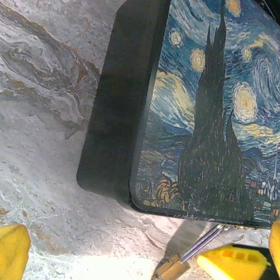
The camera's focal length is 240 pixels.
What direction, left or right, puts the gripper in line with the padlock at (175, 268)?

Right, as far as I can tell.

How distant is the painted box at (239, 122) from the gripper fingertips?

It's 12.0 centimeters.

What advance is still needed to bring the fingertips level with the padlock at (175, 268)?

Approximately 8.1 centimeters.

